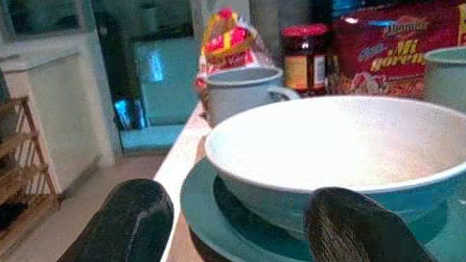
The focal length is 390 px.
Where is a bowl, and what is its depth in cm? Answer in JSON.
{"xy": [405, 153], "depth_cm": 25.6}
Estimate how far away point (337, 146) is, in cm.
28.7
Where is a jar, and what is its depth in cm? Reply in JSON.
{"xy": [304, 42], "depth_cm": 51.2}
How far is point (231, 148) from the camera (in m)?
0.269
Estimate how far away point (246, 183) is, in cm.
19.0
